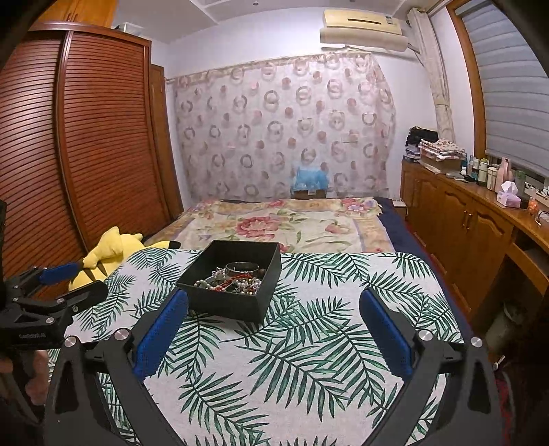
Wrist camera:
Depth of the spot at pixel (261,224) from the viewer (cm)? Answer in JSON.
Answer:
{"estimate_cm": 125.7}
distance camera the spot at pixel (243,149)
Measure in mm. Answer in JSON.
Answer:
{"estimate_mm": 2057}
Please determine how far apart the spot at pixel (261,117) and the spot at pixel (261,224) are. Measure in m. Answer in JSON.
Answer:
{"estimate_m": 1.267}
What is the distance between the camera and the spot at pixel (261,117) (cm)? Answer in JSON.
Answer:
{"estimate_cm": 189.1}
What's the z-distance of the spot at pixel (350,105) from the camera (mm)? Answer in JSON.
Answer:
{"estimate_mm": 1684}
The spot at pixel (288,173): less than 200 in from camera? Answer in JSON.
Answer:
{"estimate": true}
